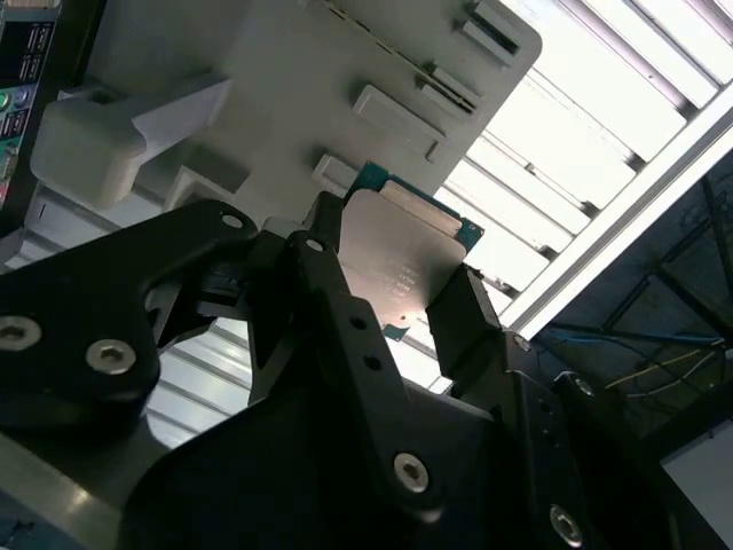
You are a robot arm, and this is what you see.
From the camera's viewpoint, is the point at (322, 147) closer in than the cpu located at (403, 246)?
Nope
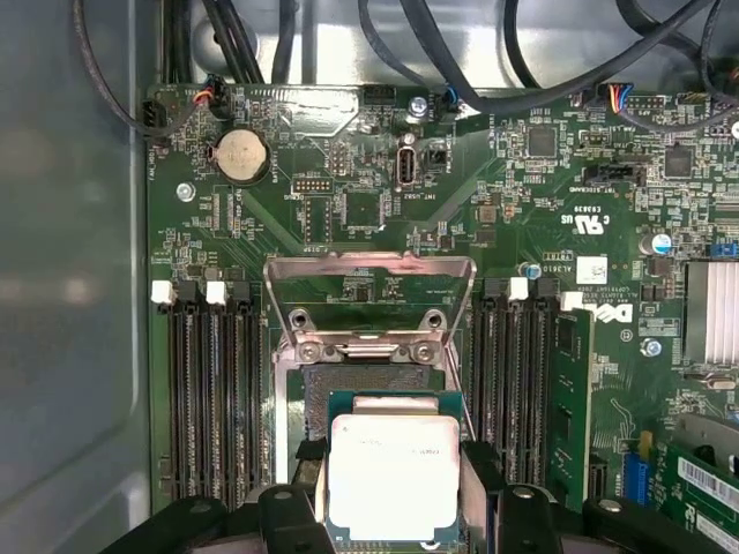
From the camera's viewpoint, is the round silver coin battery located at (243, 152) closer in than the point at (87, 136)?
Nope
